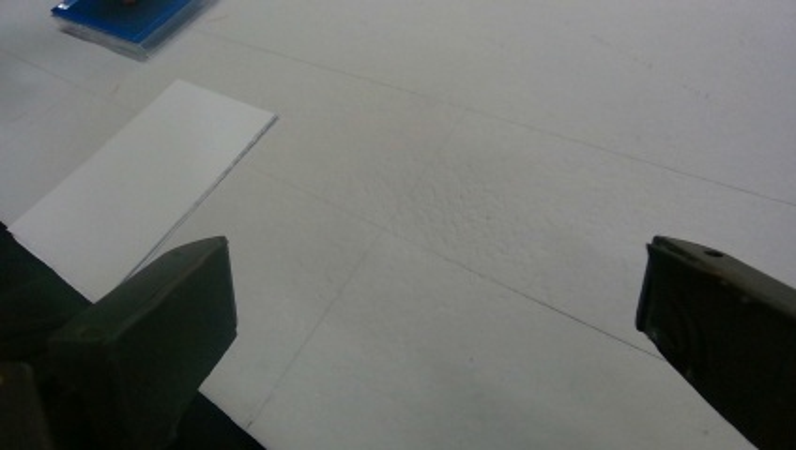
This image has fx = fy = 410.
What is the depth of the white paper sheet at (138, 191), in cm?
24.4
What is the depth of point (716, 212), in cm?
18.8
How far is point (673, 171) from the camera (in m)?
0.202
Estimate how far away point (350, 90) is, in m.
0.269
